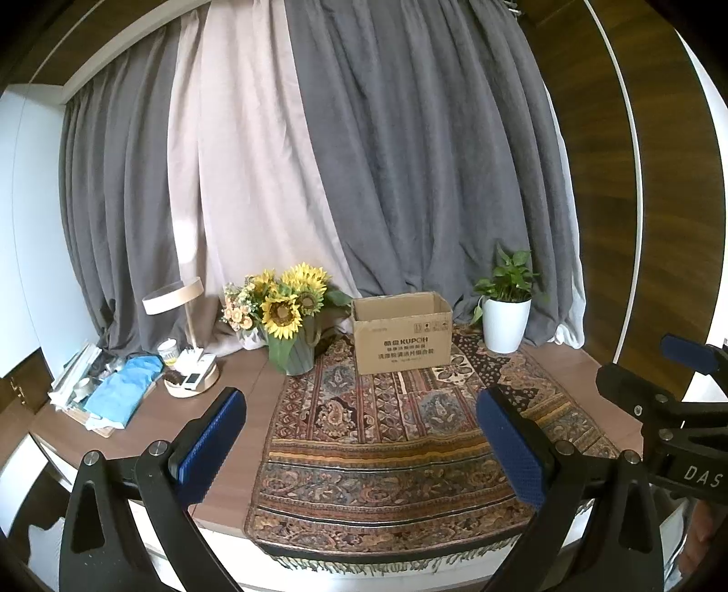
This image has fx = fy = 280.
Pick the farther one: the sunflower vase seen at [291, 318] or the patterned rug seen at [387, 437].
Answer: The sunflower vase.
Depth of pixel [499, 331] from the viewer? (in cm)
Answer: 66.2 centimeters.
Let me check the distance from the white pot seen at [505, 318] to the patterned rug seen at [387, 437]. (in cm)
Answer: 41.1 centimeters.
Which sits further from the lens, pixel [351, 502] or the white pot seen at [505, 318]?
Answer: The white pot seen at [505, 318].
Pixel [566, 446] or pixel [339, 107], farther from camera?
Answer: Pixel [339, 107].
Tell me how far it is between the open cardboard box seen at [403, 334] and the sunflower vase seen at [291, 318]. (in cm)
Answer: 25.0 centimeters.
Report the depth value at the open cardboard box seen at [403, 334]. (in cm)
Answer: 62.9 centimeters.
